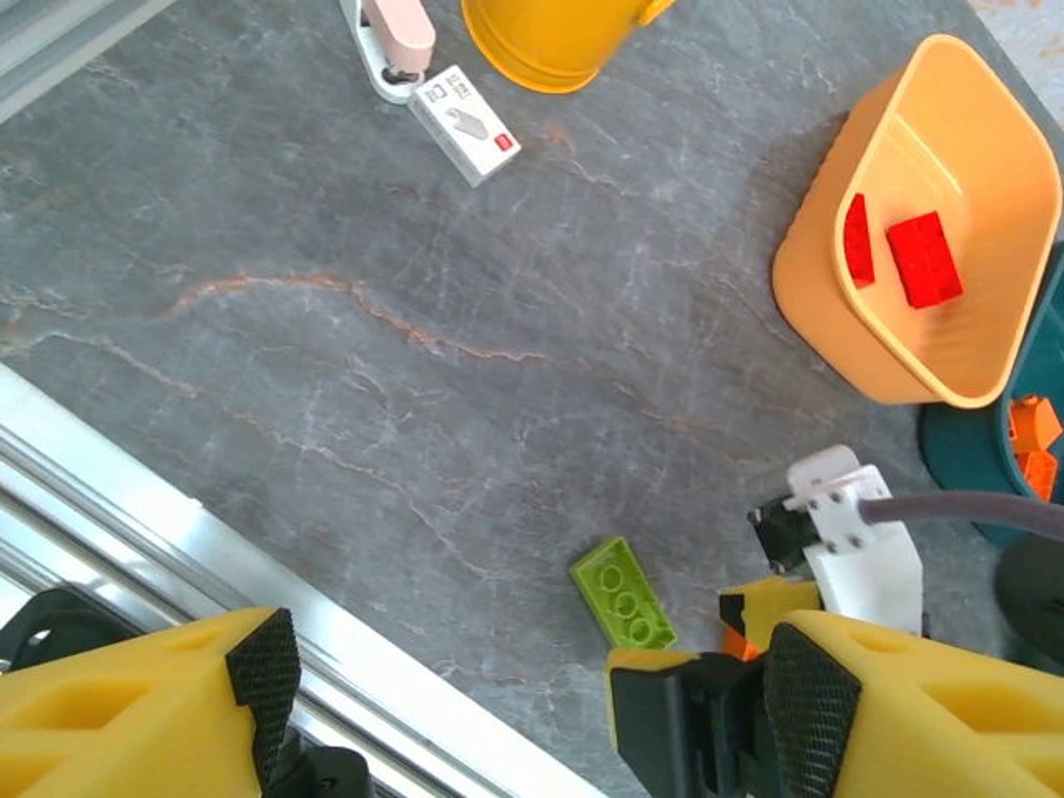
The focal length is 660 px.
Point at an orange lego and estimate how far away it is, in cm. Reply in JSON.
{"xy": [1033, 419], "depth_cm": 46.7}
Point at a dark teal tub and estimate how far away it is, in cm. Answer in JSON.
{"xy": [966, 448], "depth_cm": 42.4}
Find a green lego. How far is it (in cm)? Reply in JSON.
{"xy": [619, 594], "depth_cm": 33.6}
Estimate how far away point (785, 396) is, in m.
0.417
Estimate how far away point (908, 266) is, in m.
0.467
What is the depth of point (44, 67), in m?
0.277
